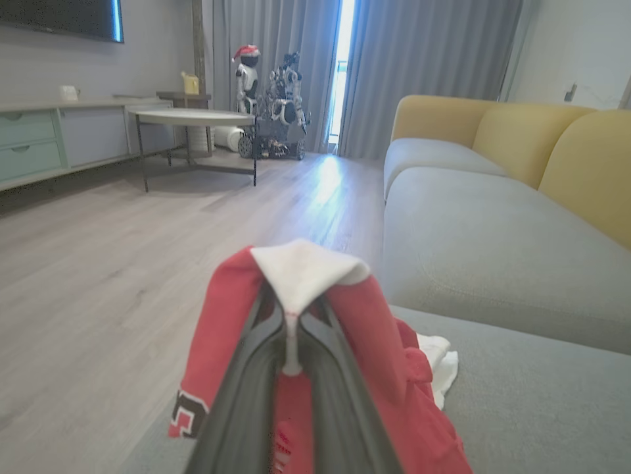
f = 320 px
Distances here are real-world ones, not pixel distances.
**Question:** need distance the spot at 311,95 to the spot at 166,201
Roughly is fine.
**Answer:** Approximately 241 centimeters.

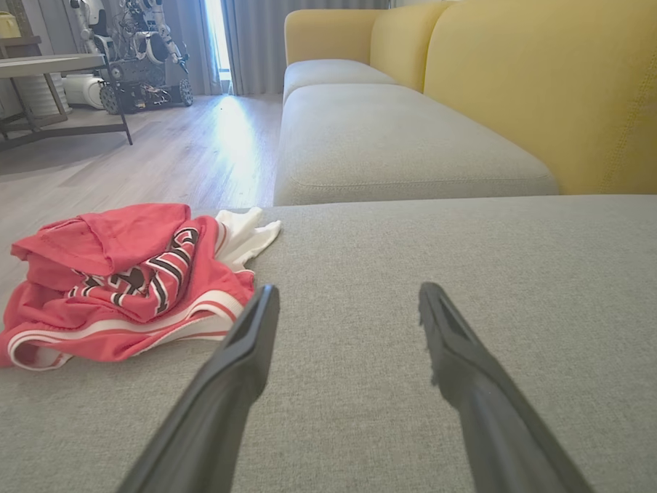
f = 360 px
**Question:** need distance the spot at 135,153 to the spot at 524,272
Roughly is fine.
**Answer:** Approximately 211 centimeters.

